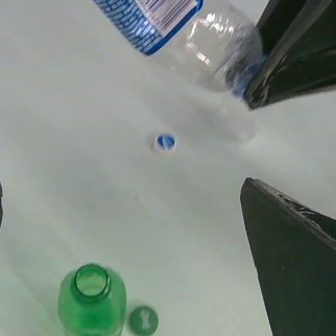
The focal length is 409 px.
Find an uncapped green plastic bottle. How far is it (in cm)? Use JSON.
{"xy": [93, 308], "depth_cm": 30.4}
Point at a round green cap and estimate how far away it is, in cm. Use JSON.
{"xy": [143, 320], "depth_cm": 42.1}
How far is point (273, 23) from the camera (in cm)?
27.3
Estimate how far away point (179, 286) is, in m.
0.455
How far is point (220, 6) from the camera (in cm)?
22.3
